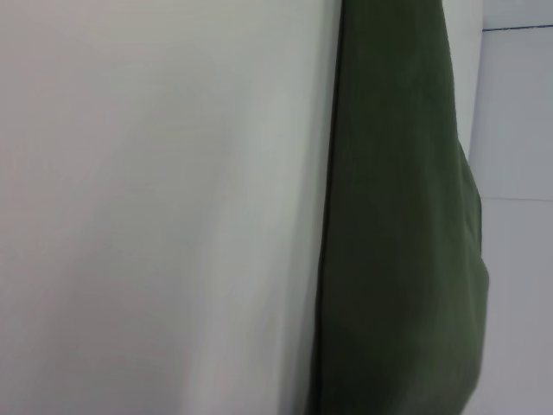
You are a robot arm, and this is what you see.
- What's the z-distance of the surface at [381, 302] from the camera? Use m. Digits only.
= 0.203
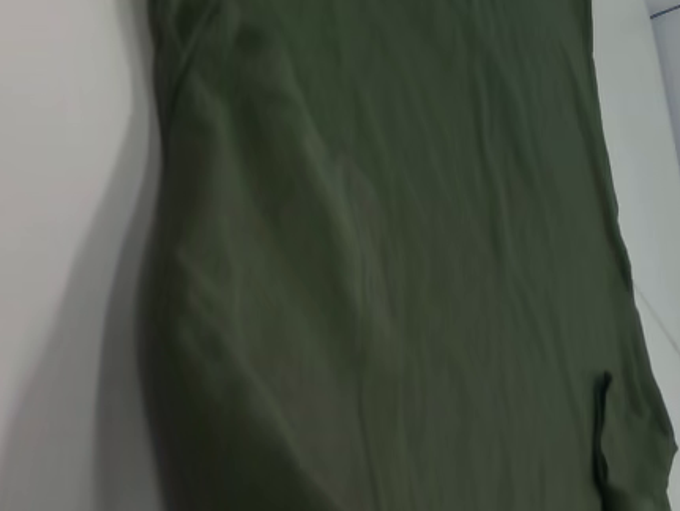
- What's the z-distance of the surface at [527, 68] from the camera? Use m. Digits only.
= 0.589
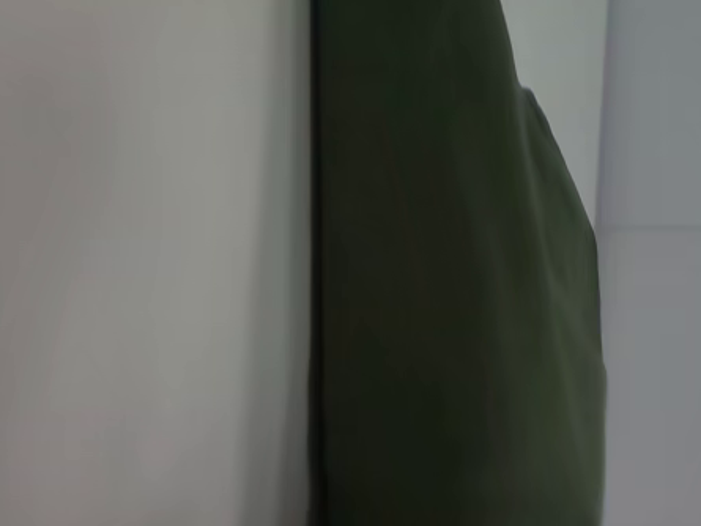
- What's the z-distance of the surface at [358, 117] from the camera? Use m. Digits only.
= 0.230
